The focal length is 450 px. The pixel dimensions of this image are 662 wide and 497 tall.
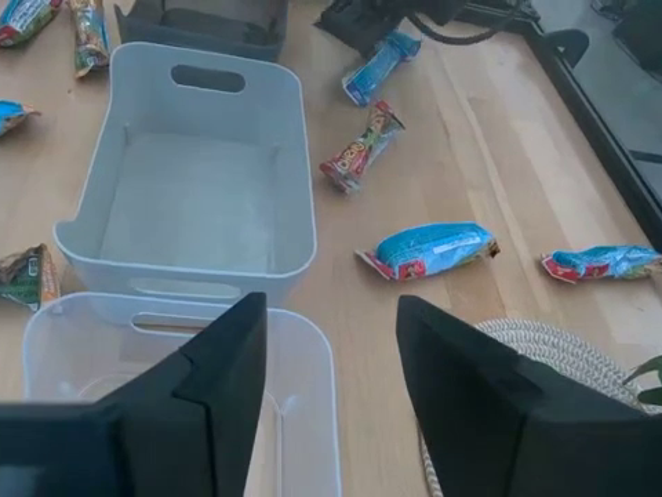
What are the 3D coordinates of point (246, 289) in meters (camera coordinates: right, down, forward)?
(-0.046, 0.022, 0.238)

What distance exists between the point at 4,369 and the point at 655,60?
389.2 centimetres

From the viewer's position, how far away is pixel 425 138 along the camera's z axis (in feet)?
1.570

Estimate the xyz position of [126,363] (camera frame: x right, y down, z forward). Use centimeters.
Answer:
(-12.2, 6.9, 25.6)

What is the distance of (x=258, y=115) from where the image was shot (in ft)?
1.220

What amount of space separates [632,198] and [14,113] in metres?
0.590

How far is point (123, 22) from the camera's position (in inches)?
13.48

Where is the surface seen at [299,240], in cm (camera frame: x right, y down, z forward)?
(-2.0, -0.5, 28.4)

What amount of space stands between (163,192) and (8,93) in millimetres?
170

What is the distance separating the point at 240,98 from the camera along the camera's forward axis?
36.0 cm

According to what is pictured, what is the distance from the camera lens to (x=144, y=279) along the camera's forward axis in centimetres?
22.3

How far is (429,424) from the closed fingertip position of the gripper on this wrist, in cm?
3.2

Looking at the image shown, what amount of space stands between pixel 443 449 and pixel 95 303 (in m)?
0.184

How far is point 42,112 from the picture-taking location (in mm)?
353

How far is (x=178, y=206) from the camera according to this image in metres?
0.336

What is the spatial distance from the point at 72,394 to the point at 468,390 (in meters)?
0.241

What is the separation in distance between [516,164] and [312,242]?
1.078 feet

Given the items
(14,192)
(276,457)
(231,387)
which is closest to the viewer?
(231,387)

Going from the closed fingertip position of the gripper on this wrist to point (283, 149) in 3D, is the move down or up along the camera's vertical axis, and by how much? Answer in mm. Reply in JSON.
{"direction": "up", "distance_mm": 99}

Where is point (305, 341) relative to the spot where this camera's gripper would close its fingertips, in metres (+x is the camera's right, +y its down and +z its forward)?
(-0.014, 0.030, 0.125)

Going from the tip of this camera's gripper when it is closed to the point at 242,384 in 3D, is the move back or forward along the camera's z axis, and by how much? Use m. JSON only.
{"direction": "back", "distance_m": 0.030}

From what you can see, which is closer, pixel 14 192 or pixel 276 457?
pixel 276 457

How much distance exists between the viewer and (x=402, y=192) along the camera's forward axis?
0.420 m

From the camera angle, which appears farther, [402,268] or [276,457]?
[402,268]

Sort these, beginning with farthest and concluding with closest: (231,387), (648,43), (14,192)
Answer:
(648,43) > (14,192) > (231,387)

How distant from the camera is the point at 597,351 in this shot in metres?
0.359
